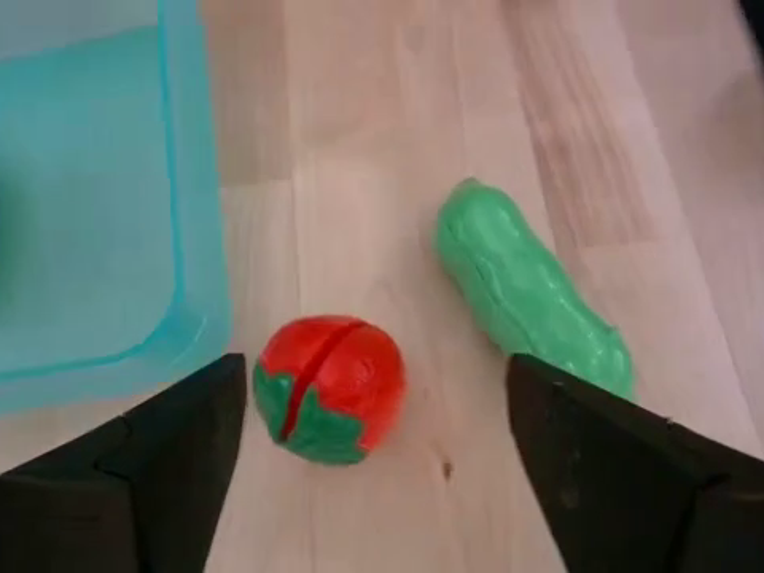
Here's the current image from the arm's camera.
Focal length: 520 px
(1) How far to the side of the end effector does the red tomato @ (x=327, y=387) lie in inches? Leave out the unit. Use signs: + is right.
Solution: -0.4
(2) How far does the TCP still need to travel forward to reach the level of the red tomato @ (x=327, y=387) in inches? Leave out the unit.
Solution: 1.0
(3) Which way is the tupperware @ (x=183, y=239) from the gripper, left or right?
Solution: left
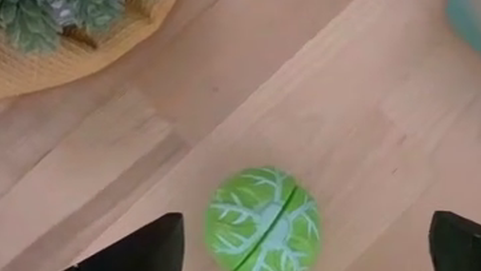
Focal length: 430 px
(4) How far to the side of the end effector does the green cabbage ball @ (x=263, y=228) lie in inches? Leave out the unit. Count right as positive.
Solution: -0.3
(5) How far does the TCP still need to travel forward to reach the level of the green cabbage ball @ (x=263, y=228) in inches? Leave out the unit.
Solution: 2.0
